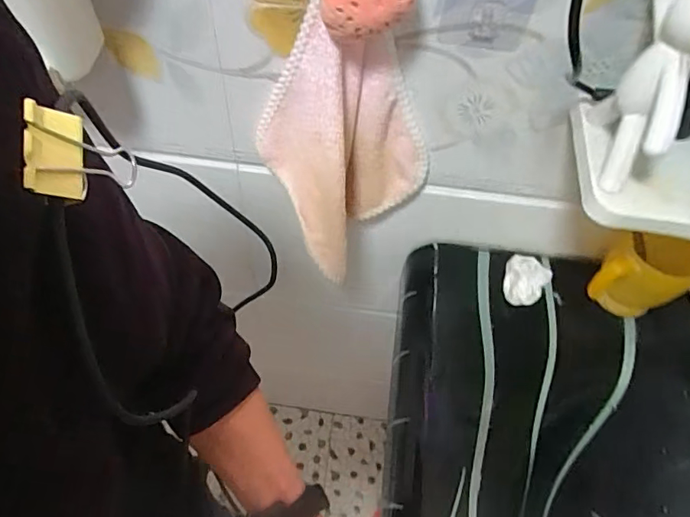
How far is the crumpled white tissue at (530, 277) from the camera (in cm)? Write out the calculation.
Opposite edges: (527, 255), (527, 307)
Real size ≈ 6.2 cm
Apparent size = 307 - 255 = 52 px
Focal length ≈ 500 px
Depth = focal length · real size / apparent size = 500 · 6.2 / 52 = 59.6 cm
